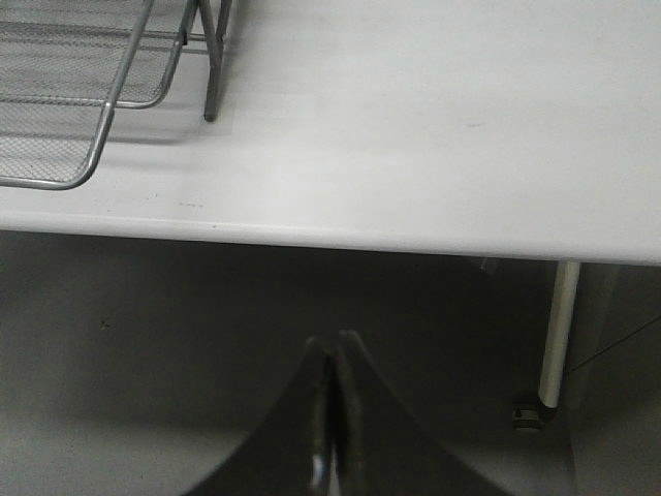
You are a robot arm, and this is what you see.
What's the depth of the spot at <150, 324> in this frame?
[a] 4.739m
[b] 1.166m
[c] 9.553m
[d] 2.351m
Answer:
b
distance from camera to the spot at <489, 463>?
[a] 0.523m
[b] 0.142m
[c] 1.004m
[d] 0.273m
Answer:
c
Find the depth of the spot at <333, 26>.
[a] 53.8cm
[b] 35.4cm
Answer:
a
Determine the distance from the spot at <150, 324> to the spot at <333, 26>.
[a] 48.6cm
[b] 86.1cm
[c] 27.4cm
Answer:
b
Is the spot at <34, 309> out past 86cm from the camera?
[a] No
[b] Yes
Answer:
b
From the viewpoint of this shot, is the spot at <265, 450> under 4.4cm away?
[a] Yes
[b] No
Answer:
b
